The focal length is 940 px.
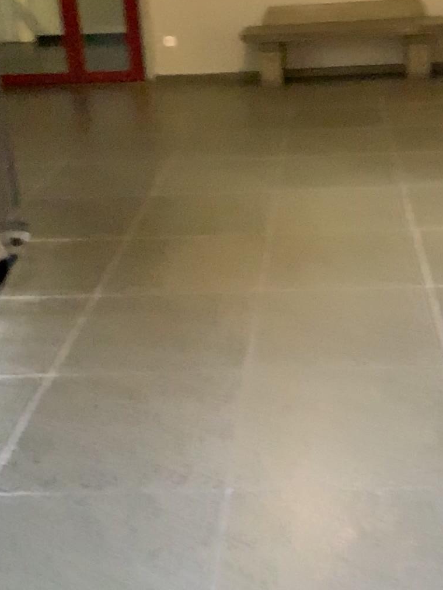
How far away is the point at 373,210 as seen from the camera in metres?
4.55

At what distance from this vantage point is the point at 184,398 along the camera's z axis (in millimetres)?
3058

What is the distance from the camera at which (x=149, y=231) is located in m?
4.47

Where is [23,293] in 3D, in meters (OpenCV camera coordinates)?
(-0.82, -0.01, 3.94)

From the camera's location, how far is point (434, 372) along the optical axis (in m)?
3.07

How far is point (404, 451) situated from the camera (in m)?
2.68

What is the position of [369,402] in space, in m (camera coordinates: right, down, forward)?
(0.46, 0.34, 2.93)

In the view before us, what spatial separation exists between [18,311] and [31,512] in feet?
4.45

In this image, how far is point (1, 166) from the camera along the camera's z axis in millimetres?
4102

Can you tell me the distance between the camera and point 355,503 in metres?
2.49

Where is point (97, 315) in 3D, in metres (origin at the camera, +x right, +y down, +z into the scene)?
(-0.48, 0.08, 3.68)

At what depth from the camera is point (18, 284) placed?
403 cm

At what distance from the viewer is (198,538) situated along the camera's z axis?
7.92ft
